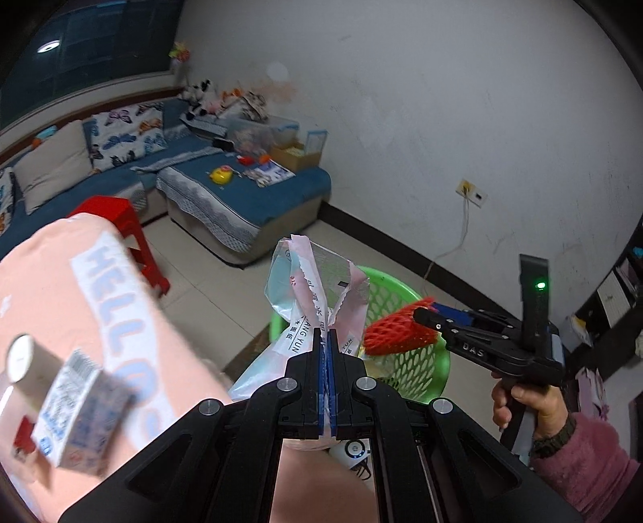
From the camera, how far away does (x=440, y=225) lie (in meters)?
1.304

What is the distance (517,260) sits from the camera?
112.0 centimetres

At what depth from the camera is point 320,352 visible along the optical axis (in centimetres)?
10.4

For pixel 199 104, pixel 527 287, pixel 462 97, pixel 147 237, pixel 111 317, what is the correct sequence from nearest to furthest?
pixel 527 287 → pixel 111 317 → pixel 462 97 → pixel 147 237 → pixel 199 104

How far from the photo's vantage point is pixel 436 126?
1037 mm

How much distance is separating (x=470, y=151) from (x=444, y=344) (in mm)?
1169

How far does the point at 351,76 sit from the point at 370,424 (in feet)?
5.184

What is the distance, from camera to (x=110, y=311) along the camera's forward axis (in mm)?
220

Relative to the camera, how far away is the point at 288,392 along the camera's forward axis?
7.5 centimetres

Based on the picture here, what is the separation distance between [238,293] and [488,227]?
1379 millimetres

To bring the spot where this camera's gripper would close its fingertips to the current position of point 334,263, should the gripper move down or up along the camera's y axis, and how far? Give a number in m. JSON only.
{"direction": "up", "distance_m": 0.041}

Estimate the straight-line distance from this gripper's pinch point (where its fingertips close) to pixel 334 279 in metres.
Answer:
0.036

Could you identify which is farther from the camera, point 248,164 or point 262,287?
point 248,164

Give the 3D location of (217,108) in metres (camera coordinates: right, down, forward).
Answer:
(-0.805, -1.276, 1.485)

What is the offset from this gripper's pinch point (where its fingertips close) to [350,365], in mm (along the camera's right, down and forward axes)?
(12, 3, -35)

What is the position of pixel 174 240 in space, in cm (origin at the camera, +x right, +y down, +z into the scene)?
(-85.6, -19.3, 126.0)

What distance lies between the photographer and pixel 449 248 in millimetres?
1340

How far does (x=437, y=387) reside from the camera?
0.942ft

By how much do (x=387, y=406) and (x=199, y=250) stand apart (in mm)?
1378

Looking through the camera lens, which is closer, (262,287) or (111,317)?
(111,317)

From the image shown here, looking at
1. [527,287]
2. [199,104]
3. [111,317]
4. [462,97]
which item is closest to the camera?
[527,287]

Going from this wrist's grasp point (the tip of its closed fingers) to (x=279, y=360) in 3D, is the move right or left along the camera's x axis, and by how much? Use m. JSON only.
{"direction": "left", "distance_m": 0.022}

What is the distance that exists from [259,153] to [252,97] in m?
0.550

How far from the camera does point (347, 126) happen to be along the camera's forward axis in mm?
1286

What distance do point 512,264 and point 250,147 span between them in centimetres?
176.1

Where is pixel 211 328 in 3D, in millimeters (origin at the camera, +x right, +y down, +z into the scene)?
(-460, 231, 953)
